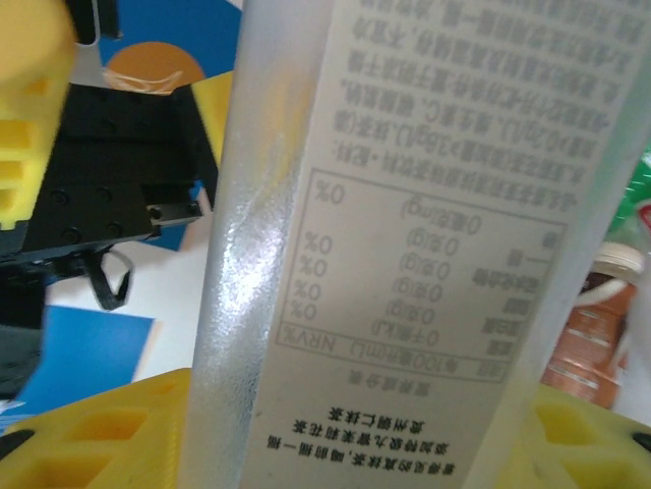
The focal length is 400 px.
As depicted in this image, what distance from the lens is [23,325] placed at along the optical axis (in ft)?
0.717

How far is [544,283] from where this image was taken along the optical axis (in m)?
0.051

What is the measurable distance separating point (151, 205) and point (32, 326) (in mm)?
112

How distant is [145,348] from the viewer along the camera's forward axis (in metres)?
0.686

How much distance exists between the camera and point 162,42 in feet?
1.933

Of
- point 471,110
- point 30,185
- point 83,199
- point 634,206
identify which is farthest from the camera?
point 634,206

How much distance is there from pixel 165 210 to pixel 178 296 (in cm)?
55.4

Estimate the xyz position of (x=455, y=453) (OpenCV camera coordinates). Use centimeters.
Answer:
(1.8, 2.9, 5.4)

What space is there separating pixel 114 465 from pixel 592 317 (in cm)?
32.9

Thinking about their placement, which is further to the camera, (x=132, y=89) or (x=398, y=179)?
(x=132, y=89)

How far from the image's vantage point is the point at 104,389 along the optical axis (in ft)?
2.140

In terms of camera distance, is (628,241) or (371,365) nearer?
(371,365)

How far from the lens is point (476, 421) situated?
0.176ft

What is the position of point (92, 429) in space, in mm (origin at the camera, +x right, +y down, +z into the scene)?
(-38, 31, 66)

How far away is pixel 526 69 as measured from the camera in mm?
45

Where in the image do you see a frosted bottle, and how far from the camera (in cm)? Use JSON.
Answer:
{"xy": [408, 204], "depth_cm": 4.8}

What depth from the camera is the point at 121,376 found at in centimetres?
66.8
